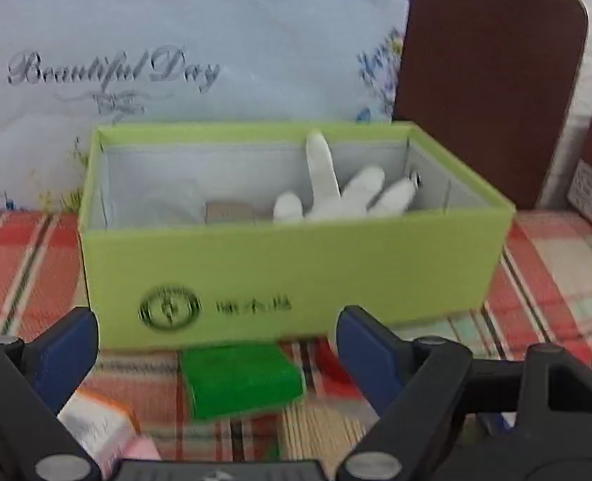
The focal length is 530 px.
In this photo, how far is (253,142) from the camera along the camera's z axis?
423 mm

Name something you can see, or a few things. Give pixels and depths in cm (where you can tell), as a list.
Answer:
- green box (295,266): 30.7 cm
- floral bag (126,61): 37.9 cm
- white glove (340,205)

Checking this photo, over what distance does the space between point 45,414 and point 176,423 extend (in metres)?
0.238

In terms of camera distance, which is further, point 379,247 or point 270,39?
point 270,39

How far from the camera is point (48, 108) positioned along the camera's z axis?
0.387m

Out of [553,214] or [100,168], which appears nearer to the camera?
[100,168]

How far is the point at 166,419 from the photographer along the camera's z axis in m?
0.292

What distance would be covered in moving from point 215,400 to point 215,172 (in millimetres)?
214

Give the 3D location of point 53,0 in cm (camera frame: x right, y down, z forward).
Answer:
(-18.0, -18.0, 33.6)

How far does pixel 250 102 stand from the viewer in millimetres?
421

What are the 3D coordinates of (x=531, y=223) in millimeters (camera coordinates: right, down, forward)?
(250, -13, 518)

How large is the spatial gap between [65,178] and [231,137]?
0.153 metres

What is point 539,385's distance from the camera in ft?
0.275

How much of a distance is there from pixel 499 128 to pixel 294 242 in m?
0.302

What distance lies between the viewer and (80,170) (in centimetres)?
42.8

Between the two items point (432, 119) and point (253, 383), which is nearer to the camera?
point (253, 383)

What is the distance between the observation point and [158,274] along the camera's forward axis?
0.283 metres

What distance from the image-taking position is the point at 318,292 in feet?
1.066
